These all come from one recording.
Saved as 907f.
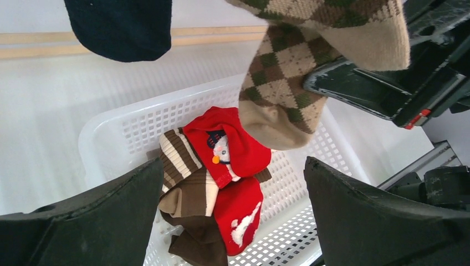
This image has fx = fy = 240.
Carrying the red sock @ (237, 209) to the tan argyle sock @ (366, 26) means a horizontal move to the right in the frame.
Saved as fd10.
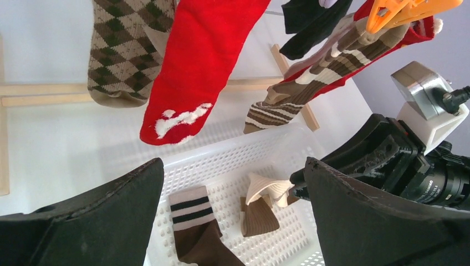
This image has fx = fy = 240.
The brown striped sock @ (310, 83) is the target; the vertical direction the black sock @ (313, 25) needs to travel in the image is down.
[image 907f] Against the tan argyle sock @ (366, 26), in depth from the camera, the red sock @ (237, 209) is farther.
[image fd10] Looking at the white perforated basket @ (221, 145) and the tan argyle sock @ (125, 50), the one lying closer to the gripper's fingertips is the tan argyle sock.
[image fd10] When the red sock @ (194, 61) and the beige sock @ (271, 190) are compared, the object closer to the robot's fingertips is the red sock.
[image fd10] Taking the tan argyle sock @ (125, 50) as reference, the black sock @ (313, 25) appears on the right side in the photo.
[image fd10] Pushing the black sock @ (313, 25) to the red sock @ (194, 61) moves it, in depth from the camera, closer
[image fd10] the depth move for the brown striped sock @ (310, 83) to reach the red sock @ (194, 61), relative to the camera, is closer
